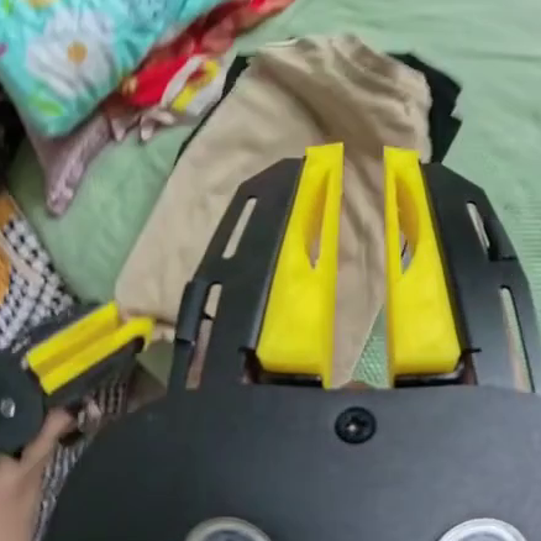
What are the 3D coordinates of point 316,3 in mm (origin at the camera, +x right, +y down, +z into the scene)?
(54, -431, 446)

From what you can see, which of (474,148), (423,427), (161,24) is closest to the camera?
(423,427)

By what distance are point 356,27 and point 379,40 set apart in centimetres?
4.7

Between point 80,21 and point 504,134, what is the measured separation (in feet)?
1.88

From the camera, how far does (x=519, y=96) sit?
1.059 feet

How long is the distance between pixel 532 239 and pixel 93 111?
2.132 feet

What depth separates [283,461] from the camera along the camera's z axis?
0.176 ft

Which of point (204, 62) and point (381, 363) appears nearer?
point (381, 363)

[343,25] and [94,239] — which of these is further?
[94,239]

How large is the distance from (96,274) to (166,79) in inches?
12.19

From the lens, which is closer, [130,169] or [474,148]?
[474,148]

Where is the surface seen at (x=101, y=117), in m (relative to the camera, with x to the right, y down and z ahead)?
(-0.282, -0.217, 0.495)

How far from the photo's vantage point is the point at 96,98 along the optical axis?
1.405ft

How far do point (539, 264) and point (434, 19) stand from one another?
1.277 ft

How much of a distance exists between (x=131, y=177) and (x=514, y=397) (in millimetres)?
550

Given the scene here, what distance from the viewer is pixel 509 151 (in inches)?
12.89

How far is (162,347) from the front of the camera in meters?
0.49

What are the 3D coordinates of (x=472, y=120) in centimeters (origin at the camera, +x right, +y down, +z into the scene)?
(24.8, -17.8, 34.5)

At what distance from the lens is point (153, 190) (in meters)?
0.49

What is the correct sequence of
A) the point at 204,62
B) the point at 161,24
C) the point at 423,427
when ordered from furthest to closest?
the point at 204,62 → the point at 161,24 → the point at 423,427

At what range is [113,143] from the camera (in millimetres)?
528

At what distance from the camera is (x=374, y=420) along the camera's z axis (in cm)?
5.4

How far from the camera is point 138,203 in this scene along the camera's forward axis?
499 mm
